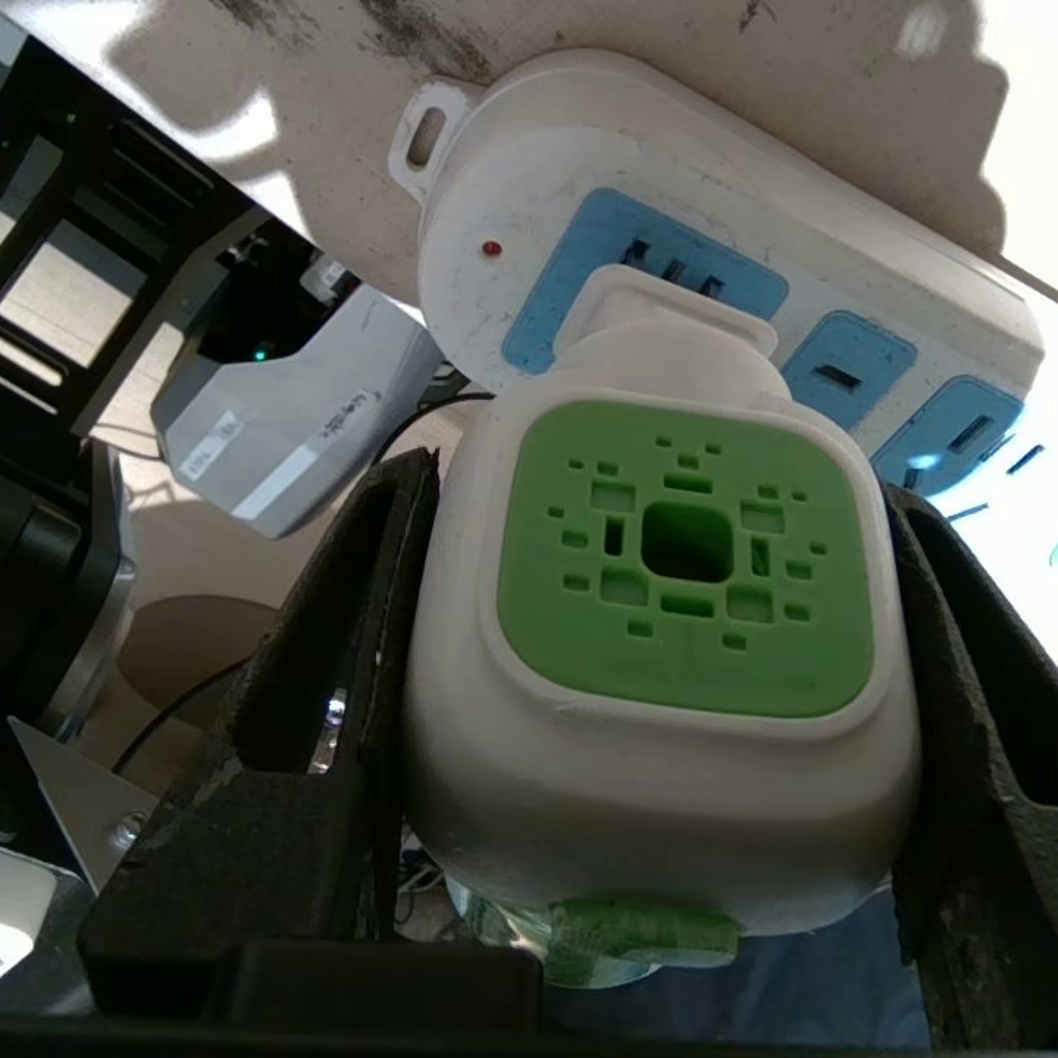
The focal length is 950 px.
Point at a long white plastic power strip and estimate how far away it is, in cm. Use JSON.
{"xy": [792, 249], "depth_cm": 14.7}
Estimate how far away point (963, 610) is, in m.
0.097
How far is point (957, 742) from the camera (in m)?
0.083
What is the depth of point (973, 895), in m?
0.077
